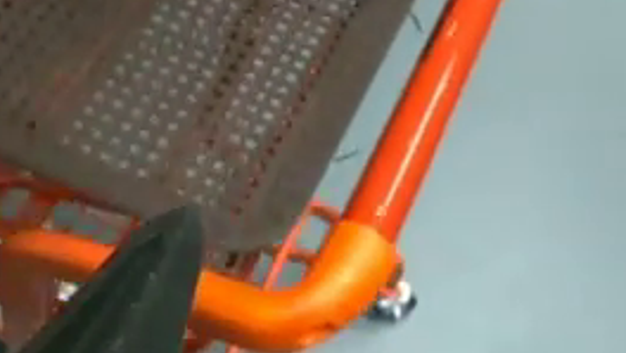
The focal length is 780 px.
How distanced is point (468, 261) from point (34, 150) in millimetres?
1121

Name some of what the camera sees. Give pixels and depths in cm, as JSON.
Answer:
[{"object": "tray", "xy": [169, 41], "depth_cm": 50.0}]

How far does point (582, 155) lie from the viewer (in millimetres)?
1581

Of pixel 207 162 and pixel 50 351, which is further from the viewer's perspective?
pixel 207 162

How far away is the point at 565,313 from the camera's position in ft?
4.57

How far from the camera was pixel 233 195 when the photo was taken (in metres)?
0.45

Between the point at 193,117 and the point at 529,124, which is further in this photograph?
the point at 529,124

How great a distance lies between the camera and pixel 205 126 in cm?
47.0

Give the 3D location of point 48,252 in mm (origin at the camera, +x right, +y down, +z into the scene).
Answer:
(-113, 34, 358)

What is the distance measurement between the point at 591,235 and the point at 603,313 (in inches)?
6.56

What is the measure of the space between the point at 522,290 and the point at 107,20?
42.42 inches

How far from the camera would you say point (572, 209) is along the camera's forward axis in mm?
1509

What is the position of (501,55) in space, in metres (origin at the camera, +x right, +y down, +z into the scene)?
(0.401, -0.260, 1.667)

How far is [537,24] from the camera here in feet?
5.70

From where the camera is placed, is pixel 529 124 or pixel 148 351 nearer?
pixel 148 351

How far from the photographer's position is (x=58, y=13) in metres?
0.50

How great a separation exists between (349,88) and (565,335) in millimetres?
1119

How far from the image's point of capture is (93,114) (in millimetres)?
465
